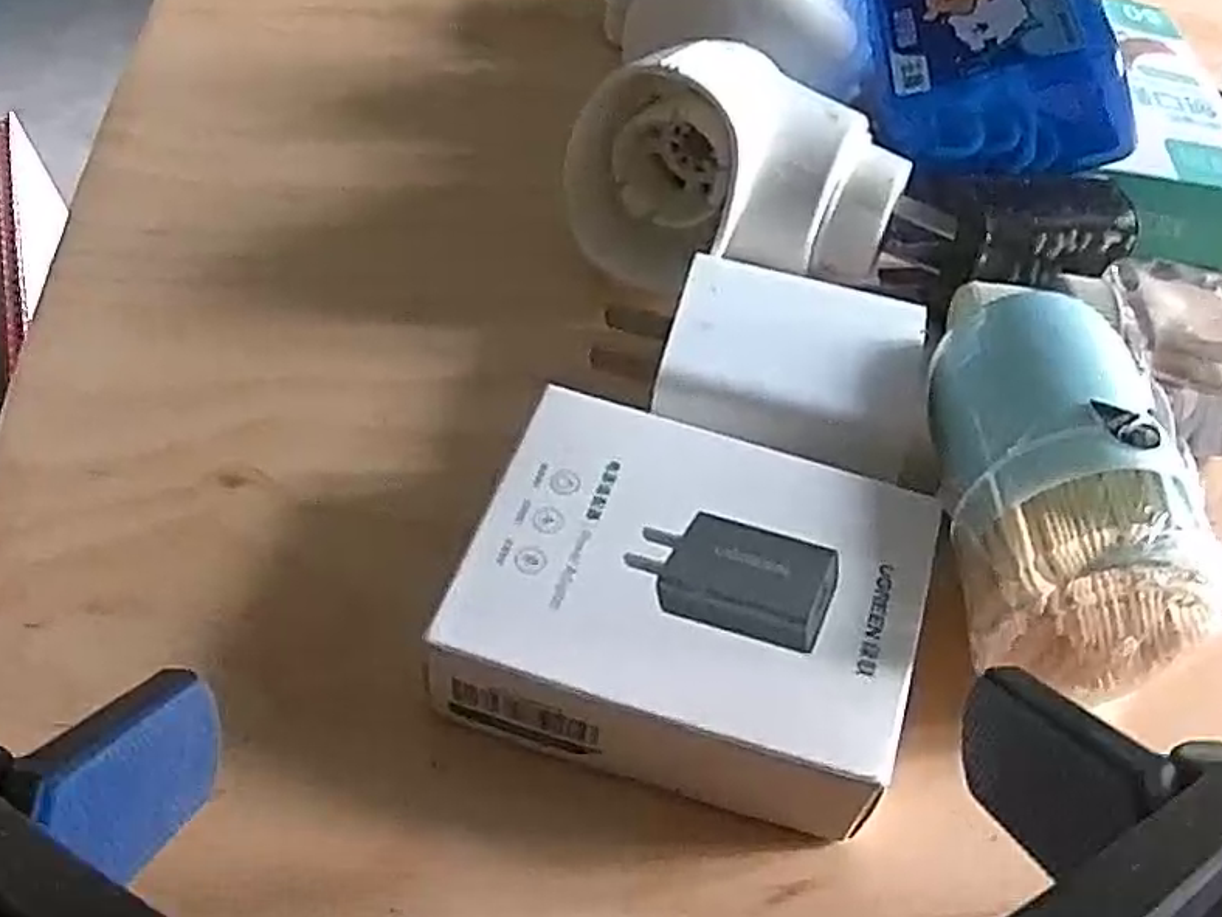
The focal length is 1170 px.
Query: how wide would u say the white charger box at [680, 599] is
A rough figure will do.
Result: It's about 3 inches across.
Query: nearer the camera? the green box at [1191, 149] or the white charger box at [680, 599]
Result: It's the white charger box.
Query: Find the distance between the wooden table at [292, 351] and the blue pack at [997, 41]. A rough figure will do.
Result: I get 7 inches.
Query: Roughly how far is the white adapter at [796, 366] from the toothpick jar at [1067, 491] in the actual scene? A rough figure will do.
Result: The distance is about 2 inches.
